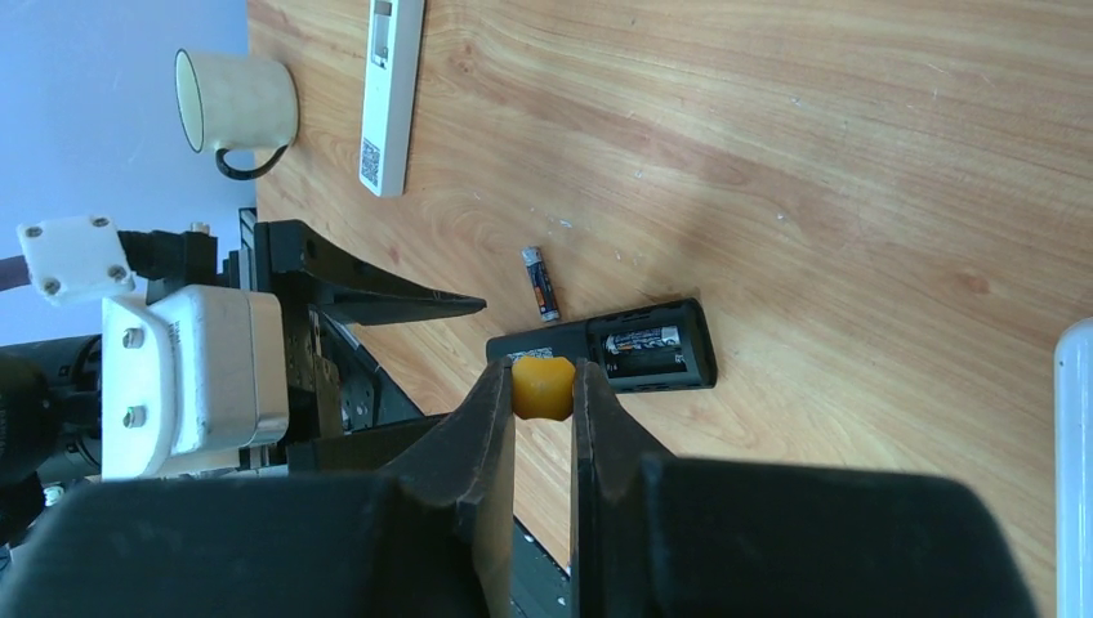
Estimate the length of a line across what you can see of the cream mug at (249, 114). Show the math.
Physical size ≈ 11.1 cm
Opposite edges: (179, 114), (299, 114)
Size in pixels = 299 - 179 = 120 px
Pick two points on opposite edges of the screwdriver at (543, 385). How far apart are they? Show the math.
Physical size ≈ 1.4 cm
Opposite edges: (542, 418), (544, 358)
Size in pixels = √((544 - 542)² + (418 - 358)²) = 60 px
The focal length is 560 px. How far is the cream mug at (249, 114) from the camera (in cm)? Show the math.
Depth = focal length · physical size / size in pixels = 560 · 11.1 / 120 = 51.8 cm
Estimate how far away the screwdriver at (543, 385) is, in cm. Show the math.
Depth = focal length · physical size / size in pixels = 560 · 1.4 / 60 = 13.1 cm
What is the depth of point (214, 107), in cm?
47.5
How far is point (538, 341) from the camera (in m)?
0.306
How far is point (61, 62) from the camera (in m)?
0.555
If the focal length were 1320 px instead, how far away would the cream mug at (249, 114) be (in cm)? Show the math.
Depth = focal length · physical size / size in pixels = 1320 · 11.1 / 120 = 122.1 cm
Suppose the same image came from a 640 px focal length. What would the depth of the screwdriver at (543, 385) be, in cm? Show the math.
Depth = focal length · physical size / size in pixels = 640 · 1.4 / 60 = 14.9 cm
